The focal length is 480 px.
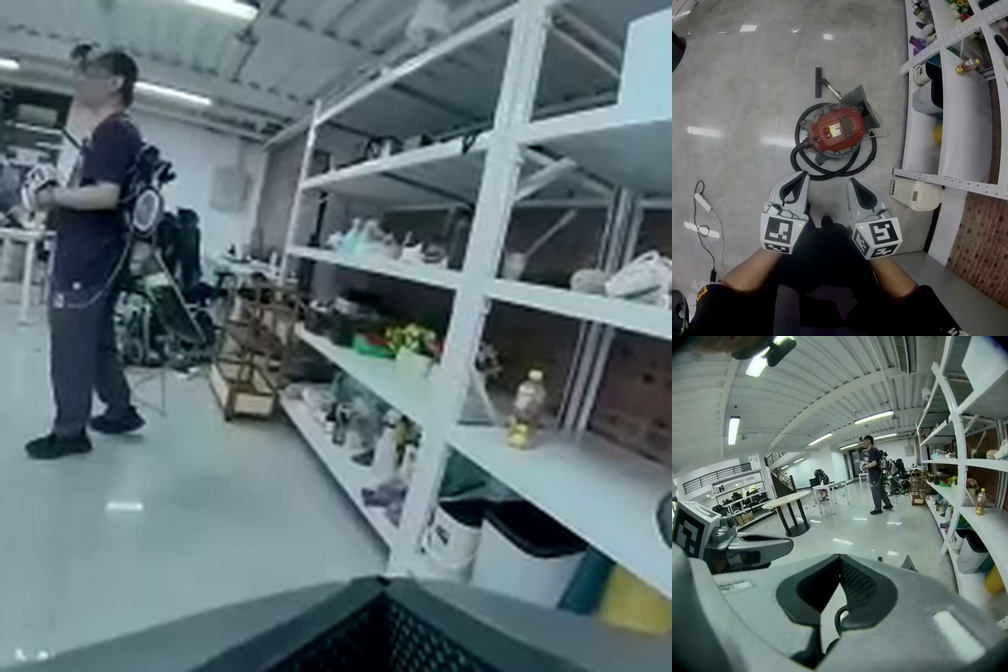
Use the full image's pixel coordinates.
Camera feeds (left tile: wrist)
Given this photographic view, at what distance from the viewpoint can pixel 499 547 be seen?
1.008 meters

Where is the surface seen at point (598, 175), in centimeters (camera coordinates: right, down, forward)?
(79.3, -50.0, 131.0)

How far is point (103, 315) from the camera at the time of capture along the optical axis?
1.869 metres

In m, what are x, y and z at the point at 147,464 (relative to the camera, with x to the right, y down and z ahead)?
(-0.807, 0.540, 1.955)

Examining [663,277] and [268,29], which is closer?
[663,277]

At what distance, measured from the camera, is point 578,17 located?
1.148 meters

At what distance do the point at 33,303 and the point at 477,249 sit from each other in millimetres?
4656

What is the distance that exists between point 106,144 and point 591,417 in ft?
6.559

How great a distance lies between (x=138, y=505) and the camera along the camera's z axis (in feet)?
5.371

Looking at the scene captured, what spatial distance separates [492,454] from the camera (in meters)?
1.117

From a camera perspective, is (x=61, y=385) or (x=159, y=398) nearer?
(x=61, y=385)

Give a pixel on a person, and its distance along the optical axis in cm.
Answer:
(93,264), 173.1 cm

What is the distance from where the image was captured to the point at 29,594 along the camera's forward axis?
1.078 m

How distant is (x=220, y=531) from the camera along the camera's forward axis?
1.599m

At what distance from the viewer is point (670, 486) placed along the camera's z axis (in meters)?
1.080

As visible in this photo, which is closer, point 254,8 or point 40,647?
point 40,647

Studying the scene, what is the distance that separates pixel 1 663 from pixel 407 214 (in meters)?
2.860

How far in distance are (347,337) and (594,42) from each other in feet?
5.061
